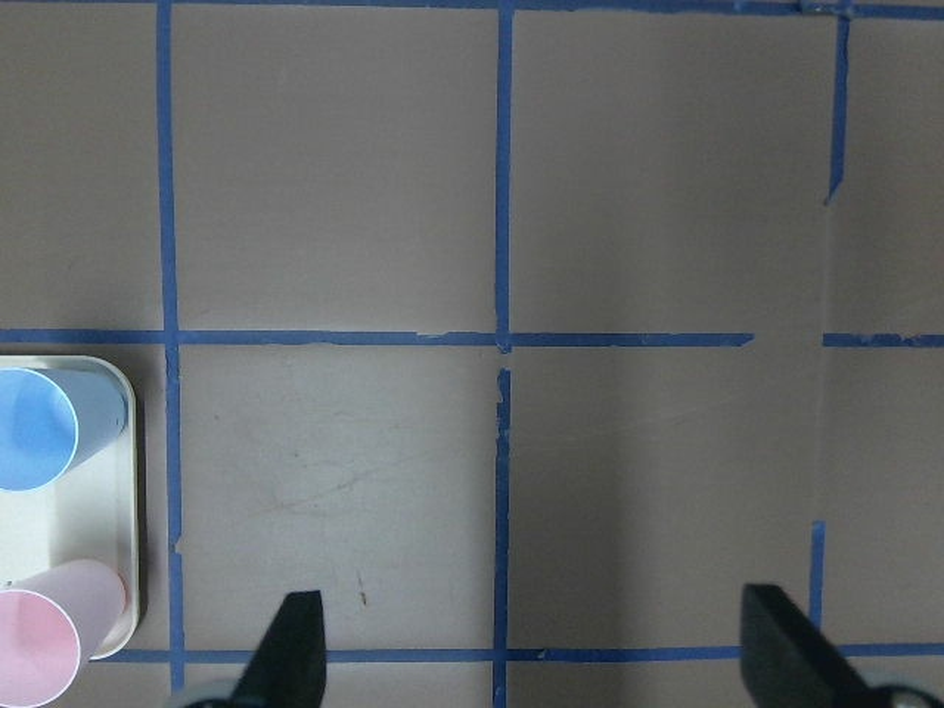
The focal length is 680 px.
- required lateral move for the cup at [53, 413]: left
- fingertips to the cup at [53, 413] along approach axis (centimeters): 32.0
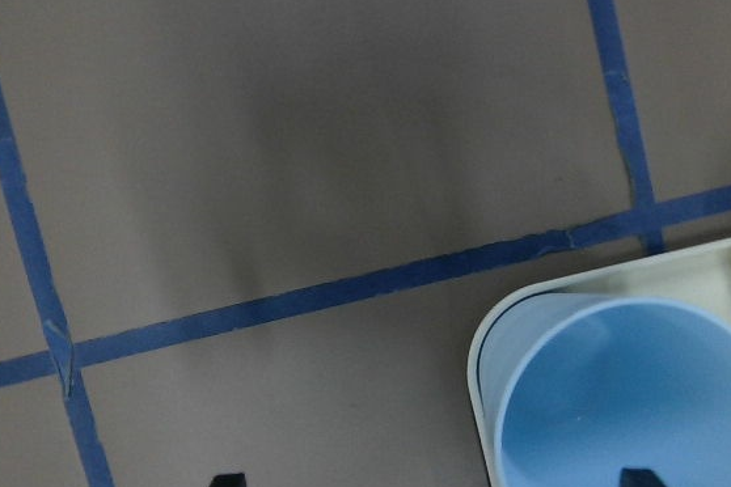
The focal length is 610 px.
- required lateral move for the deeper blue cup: right
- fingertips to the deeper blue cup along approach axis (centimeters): 7.2
